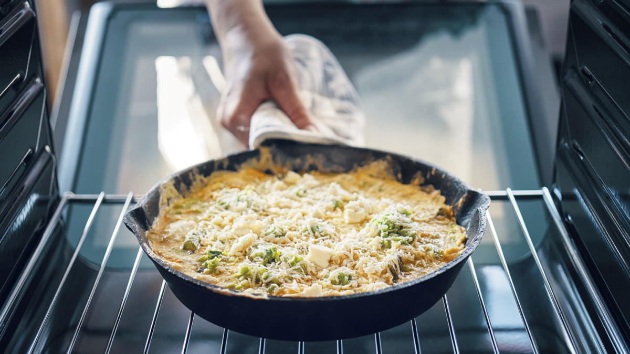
the green vegetable piece at pixel (393, 231) range from camera - 0.692 metres
est. distance pixel (359, 72) to the green vegetable piece at pixel (393, 231) - 0.324 metres
the folded cloth at pixel (315, 98) → the cast iron skillet at pixel (331, 307) length - 0.375 metres
the cast iron skillet at pixel (331, 307) depth value - 0.571 metres
real distance pixel (432, 210) to pixel (582, 256) - 0.129 metres
